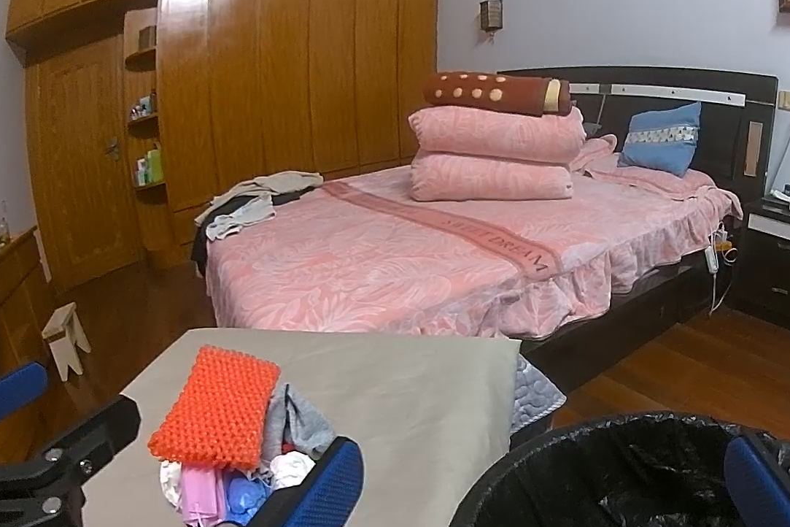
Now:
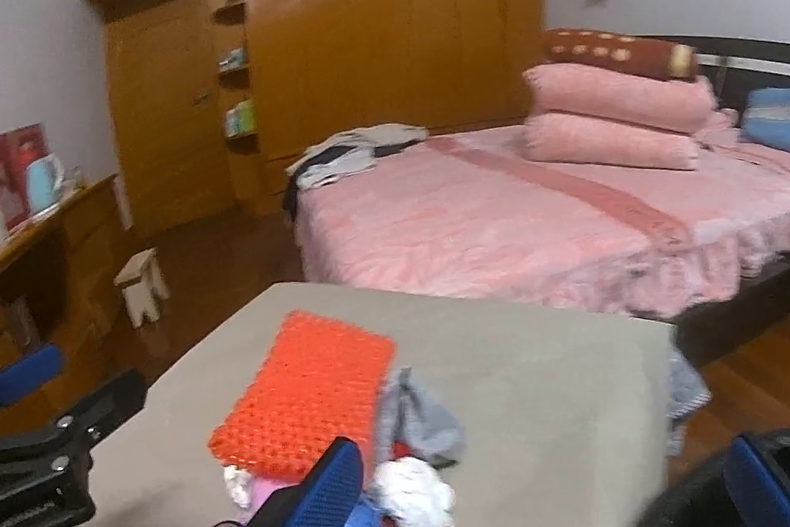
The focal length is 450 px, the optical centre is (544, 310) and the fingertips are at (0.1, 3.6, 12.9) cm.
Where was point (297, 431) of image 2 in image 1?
[210, 429]
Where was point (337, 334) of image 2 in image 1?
[237, 362]
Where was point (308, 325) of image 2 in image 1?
[215, 356]
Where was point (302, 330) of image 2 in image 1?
[211, 360]
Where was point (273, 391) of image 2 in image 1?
[192, 405]
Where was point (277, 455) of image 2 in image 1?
[197, 447]
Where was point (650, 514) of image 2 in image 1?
[477, 486]
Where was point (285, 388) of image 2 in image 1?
[201, 402]
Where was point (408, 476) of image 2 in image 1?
[293, 464]
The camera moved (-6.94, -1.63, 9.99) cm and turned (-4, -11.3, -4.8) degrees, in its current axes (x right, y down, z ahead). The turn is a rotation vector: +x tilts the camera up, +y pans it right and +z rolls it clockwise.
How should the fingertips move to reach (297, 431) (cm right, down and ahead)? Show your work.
Match in image 1: (210, 429)
Lens distortion: too large to triangulate
Depth ≈ 23.5 cm
Right of the camera ≈ -14.9 cm
Down from the camera ≈ 7.3 cm
From the fingertips = (right, down, depth) − fingertips = (-14.9, 7.3, 23.5) − (0.1, 3.6, 12.9) = (-15.0, 3.7, 10.6) cm
If I closed now, would that point be between the fingertips? no
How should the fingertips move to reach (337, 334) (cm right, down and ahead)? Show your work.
Match in image 1: (237, 362)
Lens distortion: too large to triangulate
Depth ≈ 31.4 cm
Right of the camera ≈ -15.6 cm
Down from the camera ≈ 1.8 cm
From the fingertips = (right, down, depth) − fingertips = (-15.6, 1.8, 31.4) − (0.1, 3.6, 12.9) = (-15.7, -1.8, 18.5) cm
If I closed now, would that point be between the fingertips? no
